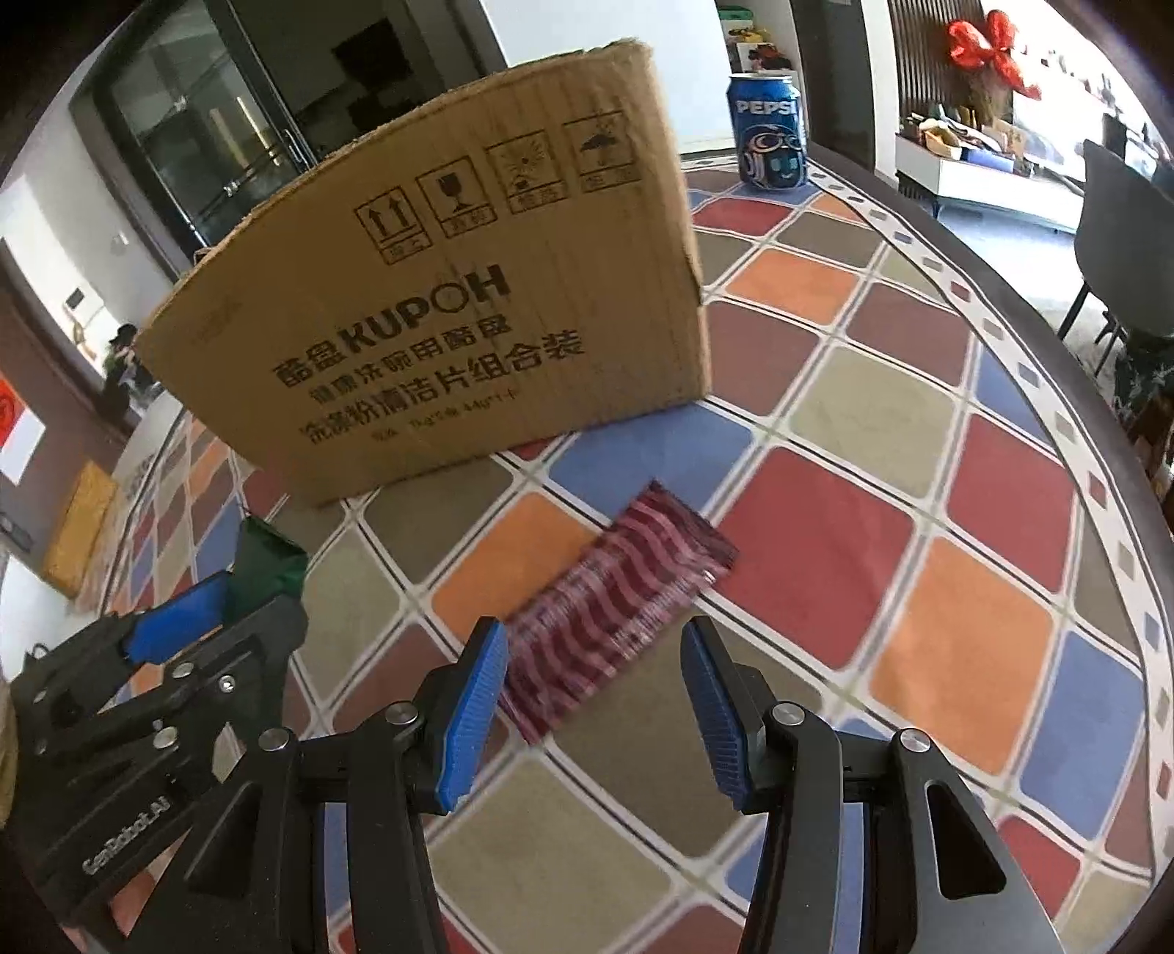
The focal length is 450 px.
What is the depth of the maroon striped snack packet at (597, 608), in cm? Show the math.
Actual span ≈ 4.0 cm
Endpoints: (563, 572), (641, 654)
Span in pixels = √((641 − 563)² + (654 − 572)²) = 113 px
Distance = focal length × actual span / span in pixels = 450 × 4.0 / 113 = 15.9 cm
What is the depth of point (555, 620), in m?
0.151
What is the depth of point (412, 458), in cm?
20.3
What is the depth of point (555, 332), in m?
0.151
